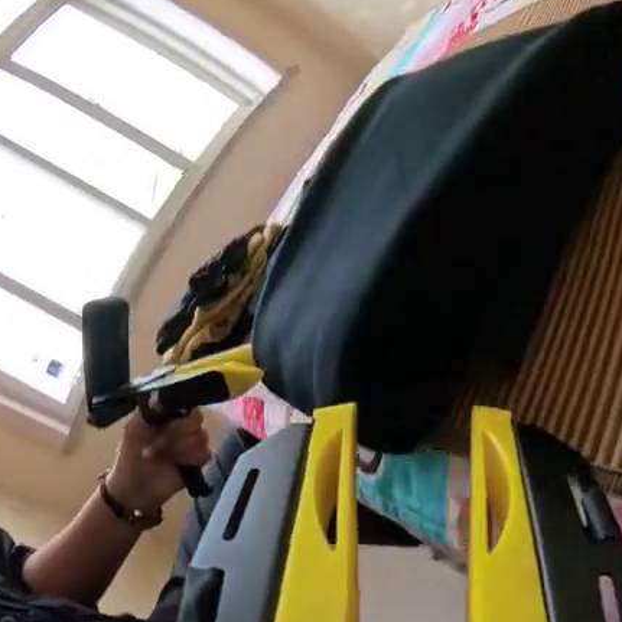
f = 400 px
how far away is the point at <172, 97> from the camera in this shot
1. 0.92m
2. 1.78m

2. 1.78m

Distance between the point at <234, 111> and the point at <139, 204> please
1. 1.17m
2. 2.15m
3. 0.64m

3. 0.64m

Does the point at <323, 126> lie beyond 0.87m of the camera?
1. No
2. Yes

2. Yes

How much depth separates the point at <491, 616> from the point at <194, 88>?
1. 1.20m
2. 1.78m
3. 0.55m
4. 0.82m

2. 1.78m

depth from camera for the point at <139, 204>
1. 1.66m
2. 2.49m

1. 1.66m

